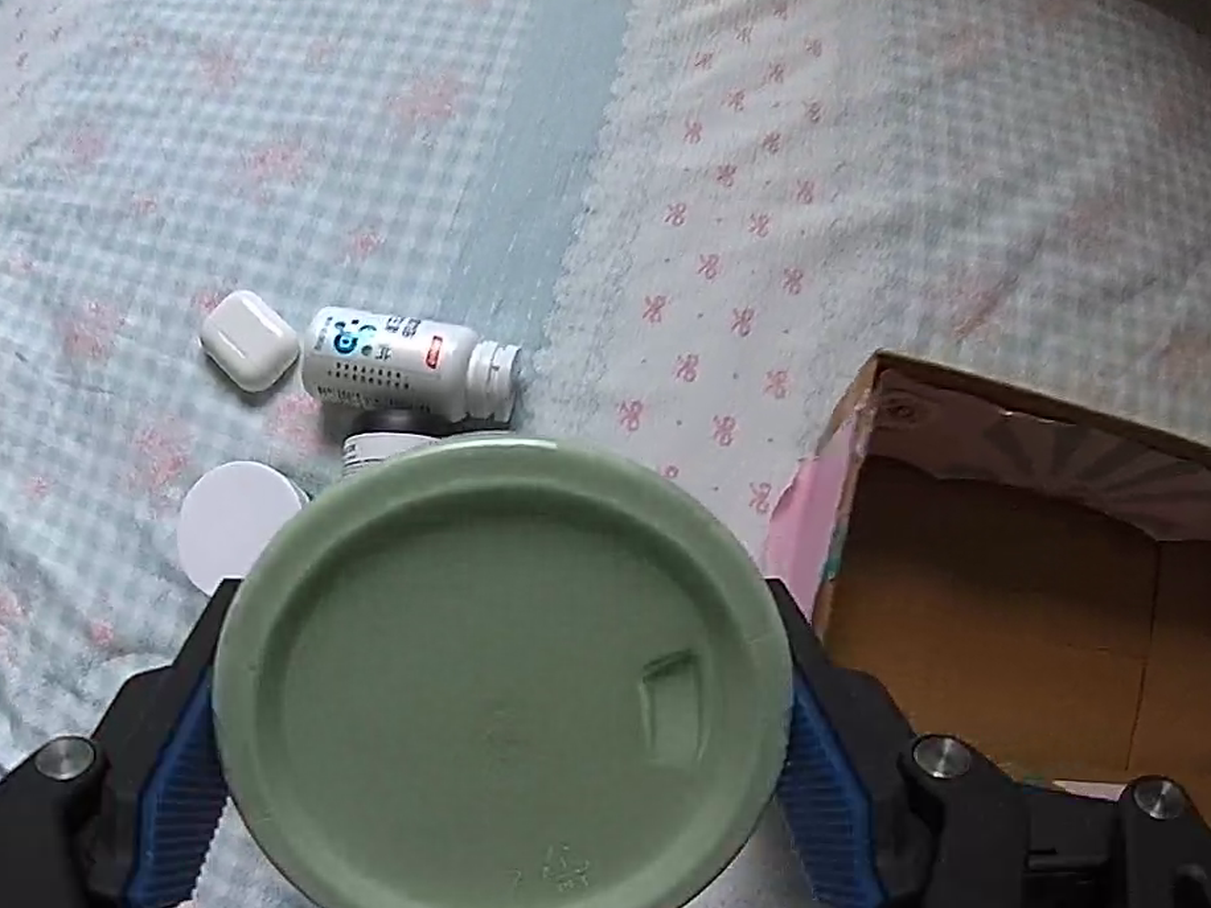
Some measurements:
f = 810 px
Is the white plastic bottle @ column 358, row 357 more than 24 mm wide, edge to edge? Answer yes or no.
yes
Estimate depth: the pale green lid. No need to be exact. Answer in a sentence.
The camera sees the pale green lid at a depth of 85 mm.
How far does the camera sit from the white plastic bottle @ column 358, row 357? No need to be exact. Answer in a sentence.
The distance from the camera to the white plastic bottle @ column 358, row 357 comes out to 396 mm.
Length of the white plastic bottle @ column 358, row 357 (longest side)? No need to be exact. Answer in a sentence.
At its longest, the white plastic bottle @ column 358, row 357 measures roughly 106 mm.
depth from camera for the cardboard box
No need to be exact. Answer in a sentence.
Seen from the camera, the cardboard box lies at a depth of 333 mm.
